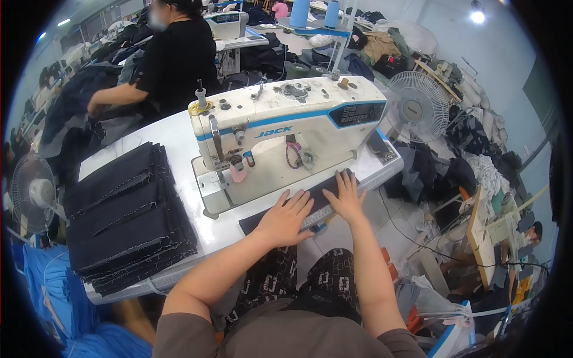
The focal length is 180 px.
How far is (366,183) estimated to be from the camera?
0.517 meters

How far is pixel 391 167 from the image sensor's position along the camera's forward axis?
0.573 metres

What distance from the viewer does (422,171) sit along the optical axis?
1019mm

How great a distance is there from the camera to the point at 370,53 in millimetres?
2113

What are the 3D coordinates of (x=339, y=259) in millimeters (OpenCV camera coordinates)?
(200, 284, 593)

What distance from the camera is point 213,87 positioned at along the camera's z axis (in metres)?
0.828

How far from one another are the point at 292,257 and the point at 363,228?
0.252 m

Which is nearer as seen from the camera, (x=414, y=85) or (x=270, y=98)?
(x=270, y=98)

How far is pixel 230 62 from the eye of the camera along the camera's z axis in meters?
1.246

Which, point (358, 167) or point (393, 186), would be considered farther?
point (393, 186)

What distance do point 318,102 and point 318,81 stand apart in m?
0.080

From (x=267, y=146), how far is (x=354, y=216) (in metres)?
0.305

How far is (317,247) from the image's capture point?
105.3 centimetres

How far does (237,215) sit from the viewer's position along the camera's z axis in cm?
41.5

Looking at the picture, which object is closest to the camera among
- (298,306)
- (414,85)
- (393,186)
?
(298,306)

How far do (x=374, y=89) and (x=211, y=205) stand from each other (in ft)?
1.671

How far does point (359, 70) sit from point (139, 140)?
1.323m

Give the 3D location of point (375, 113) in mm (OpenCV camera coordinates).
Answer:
(242, -173, 417)

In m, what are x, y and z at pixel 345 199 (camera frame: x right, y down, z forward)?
(0.160, 0.051, 0.451)

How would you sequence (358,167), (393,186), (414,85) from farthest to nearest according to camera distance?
(393,186), (414,85), (358,167)

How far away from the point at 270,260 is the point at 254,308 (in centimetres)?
15.6

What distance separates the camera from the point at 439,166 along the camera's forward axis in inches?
43.52

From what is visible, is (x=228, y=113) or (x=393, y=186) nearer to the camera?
(x=228, y=113)
